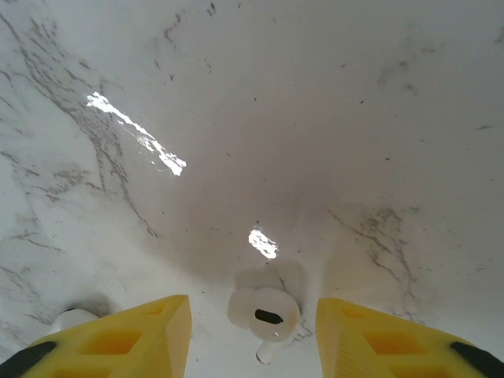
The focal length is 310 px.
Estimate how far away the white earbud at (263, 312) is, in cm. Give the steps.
Real span ≈ 1.9 cm
Opposite edges: (247, 289), (284, 341)
Apparent span = √((284 - 247)² + (341 - 289)²) = 64 px
Depth = focal length · real span / apparent span = 310 · 1.9 / 64 = 9.2 cm
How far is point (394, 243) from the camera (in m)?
0.09
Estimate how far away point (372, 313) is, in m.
0.08
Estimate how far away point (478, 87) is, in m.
0.07
